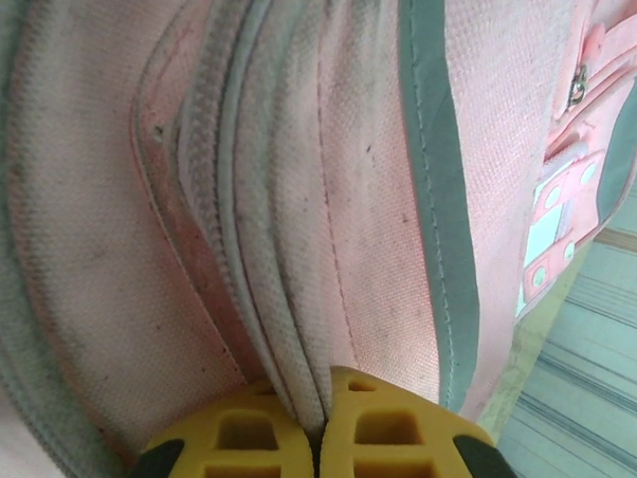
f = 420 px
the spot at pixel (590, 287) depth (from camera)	0.671 m.
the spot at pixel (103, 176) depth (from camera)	0.064 m.
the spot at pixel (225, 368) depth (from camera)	0.082 m.
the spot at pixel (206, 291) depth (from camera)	0.076 m.
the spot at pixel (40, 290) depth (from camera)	0.062 m.
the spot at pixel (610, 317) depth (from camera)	0.645 m.
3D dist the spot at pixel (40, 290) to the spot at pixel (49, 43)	0.035 m.
